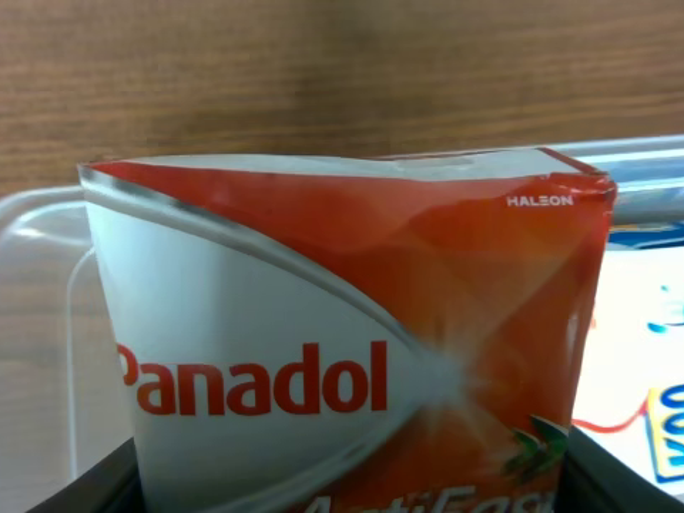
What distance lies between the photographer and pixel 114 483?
0.202 feet

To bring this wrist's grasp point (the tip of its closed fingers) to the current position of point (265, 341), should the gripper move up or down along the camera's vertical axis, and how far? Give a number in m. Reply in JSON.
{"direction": "up", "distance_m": 0.023}

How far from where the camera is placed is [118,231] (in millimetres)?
58

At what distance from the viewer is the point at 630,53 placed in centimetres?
23.1

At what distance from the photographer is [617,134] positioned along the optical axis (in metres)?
0.23

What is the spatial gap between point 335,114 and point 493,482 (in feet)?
0.60

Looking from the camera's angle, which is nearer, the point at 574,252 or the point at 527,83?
the point at 574,252

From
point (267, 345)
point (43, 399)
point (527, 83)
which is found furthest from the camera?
point (527, 83)

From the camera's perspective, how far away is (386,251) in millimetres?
58

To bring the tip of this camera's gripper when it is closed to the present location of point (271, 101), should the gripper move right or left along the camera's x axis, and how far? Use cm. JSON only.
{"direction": "left", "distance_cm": 3.2}

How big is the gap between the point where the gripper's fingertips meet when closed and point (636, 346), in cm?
12.5

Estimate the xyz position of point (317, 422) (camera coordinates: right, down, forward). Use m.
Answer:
(-0.003, 0.021, 0.059)

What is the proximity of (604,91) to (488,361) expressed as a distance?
8.77 inches

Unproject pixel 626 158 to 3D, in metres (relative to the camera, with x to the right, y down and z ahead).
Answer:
(0.138, -0.047, 0.223)

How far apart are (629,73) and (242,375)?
0.26 m

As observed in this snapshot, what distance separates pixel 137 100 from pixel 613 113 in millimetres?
228

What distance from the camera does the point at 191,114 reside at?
0.693 ft

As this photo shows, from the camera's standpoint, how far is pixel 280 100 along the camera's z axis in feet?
0.70

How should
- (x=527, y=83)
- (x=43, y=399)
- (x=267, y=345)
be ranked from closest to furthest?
1. (x=267, y=345)
2. (x=43, y=399)
3. (x=527, y=83)

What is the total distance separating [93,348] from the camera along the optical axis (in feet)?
0.65

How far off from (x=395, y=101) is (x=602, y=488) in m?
0.19

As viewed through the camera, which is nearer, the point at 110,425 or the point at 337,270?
the point at 337,270

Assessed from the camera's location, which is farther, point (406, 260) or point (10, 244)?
point (10, 244)

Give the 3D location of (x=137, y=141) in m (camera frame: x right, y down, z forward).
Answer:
(-0.092, -0.052, 0.208)

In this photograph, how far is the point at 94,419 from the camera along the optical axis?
19.5cm

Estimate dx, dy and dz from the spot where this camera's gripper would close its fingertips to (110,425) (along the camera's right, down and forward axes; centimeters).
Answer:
(-9.8, 3.8, 10.0)
